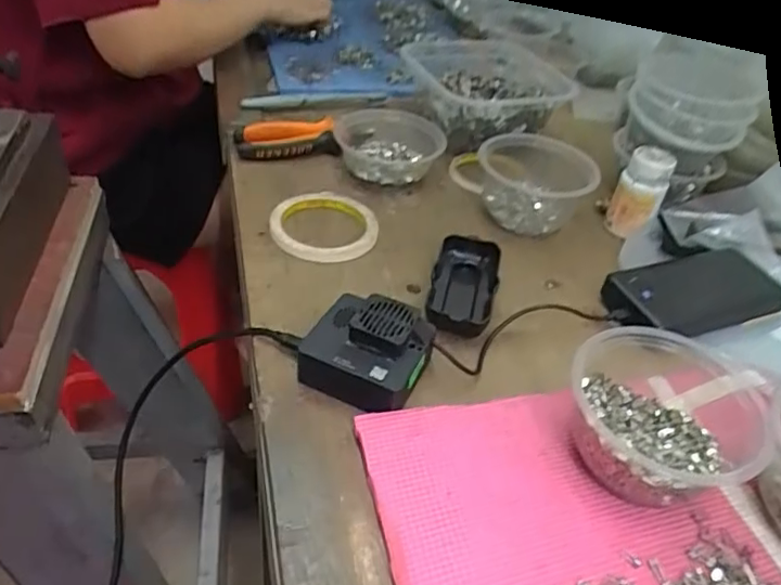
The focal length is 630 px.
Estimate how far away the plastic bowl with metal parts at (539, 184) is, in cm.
61.9
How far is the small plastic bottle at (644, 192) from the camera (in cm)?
60.9
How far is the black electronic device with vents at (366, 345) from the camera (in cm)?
43.9
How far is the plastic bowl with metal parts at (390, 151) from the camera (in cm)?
66.5
